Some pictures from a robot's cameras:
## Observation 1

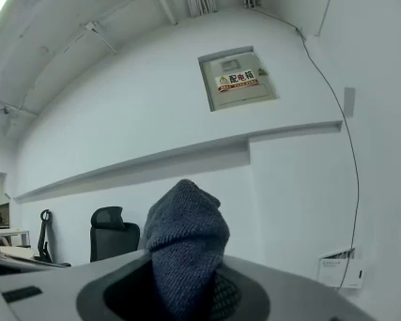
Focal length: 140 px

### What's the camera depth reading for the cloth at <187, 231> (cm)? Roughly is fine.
7 centimeters.

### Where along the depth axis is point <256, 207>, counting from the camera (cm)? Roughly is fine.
90 centimeters.

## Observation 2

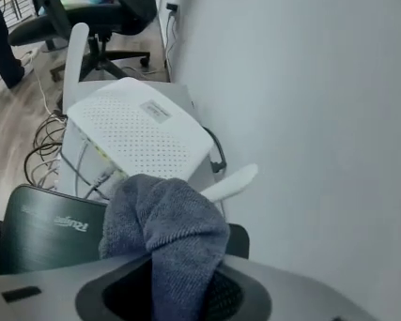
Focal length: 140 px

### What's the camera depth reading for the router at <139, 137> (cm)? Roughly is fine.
15 centimeters.

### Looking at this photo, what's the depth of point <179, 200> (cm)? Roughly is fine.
8 centimeters.

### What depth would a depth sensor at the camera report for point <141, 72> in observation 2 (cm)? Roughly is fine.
81 centimeters.

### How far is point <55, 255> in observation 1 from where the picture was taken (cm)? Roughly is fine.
108 centimeters.

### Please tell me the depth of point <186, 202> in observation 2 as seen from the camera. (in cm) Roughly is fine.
8 centimeters.

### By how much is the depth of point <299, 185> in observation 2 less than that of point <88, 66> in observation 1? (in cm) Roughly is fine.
142 centimeters.

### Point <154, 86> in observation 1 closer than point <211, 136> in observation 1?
No.

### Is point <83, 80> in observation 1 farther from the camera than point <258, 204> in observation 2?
Yes.

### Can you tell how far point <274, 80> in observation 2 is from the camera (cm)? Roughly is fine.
16 centimeters.

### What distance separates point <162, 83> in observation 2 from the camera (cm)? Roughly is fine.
26 centimeters.

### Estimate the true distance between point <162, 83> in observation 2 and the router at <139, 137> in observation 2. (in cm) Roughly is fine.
17 centimeters.

